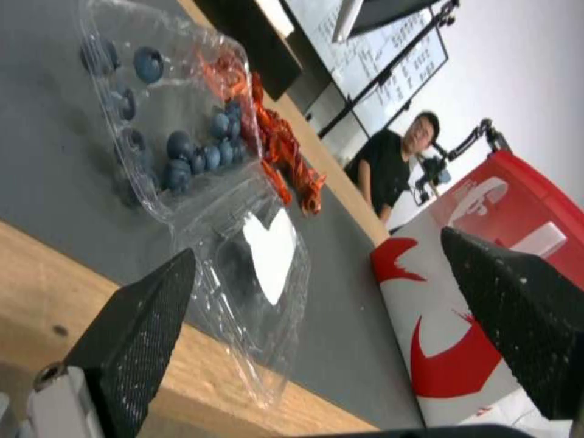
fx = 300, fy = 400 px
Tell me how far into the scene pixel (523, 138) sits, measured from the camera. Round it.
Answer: 297 centimetres
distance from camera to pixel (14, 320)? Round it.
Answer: 12 centimetres
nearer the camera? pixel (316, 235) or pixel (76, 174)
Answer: pixel (76, 174)
